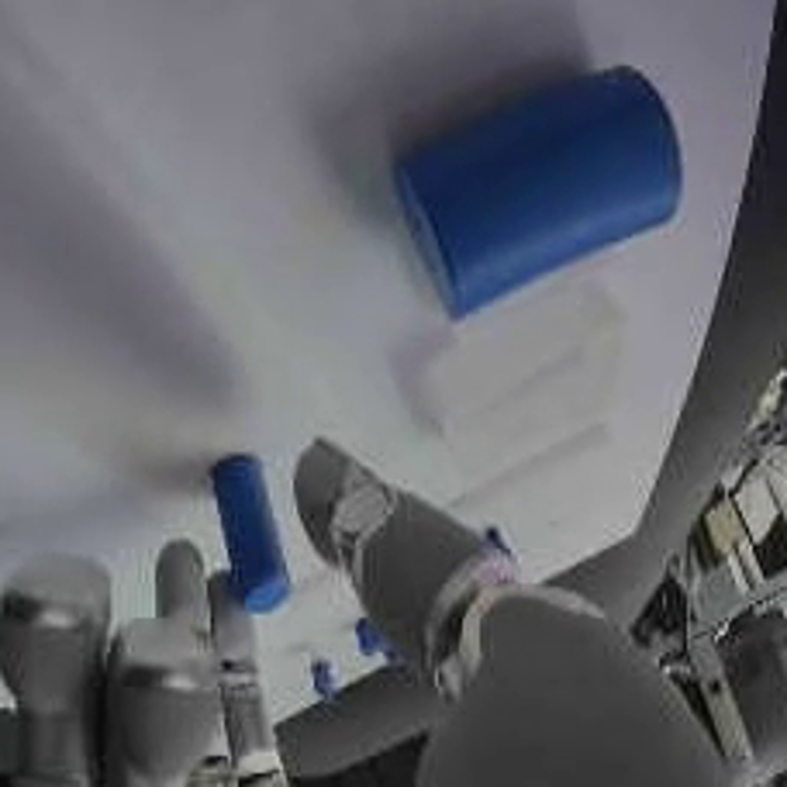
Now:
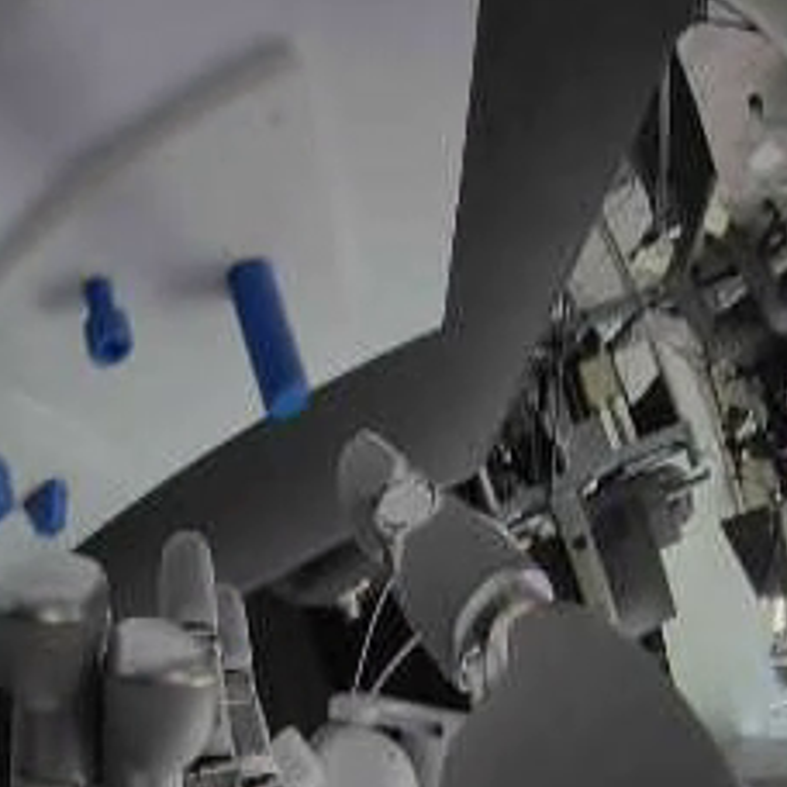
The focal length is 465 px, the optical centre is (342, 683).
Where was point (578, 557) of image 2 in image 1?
[713, 700]
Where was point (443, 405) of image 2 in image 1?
[619, 581]
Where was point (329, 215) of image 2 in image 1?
[595, 487]
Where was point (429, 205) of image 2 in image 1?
[642, 474]
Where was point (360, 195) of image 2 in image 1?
[612, 476]
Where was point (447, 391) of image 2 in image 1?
[624, 572]
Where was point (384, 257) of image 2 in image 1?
[613, 502]
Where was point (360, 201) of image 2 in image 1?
[610, 479]
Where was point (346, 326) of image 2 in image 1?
[581, 540]
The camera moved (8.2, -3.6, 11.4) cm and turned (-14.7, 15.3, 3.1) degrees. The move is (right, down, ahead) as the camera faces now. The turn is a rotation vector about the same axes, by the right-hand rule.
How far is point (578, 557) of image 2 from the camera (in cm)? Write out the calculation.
Same point in image 1: (713, 700)
Lens distortion: too large to triangulate
Depth by eye: about 114.4 cm
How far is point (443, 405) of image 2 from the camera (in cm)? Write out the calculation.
Same point in image 1: (619, 581)
Lens distortion: too large to triangulate
Depth by eye: about 34.3 cm
